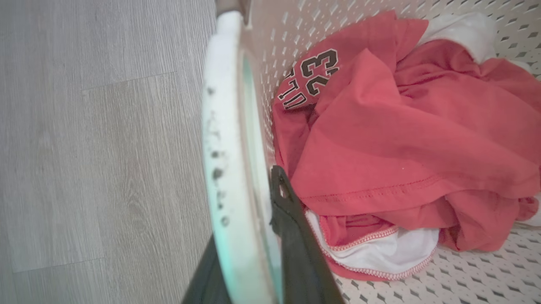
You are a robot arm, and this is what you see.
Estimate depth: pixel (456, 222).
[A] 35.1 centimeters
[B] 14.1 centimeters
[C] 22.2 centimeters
[B]
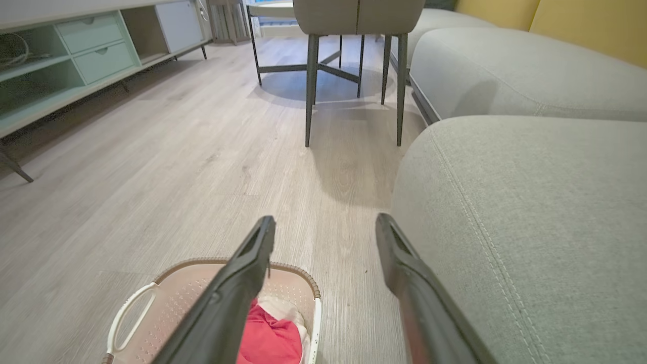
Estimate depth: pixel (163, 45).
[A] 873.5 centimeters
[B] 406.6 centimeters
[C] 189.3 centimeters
[C]
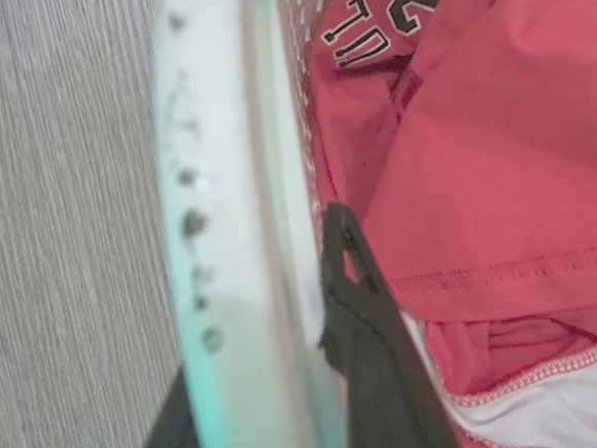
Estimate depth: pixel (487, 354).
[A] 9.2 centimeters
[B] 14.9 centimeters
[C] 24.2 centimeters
[B]
